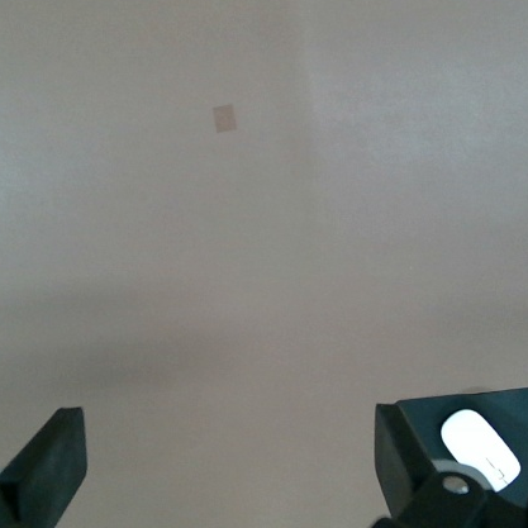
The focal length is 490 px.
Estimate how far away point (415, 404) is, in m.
0.595
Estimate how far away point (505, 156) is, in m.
0.577
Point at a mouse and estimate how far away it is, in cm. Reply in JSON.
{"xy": [475, 445], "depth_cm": 57.8}
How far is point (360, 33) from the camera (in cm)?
56.5
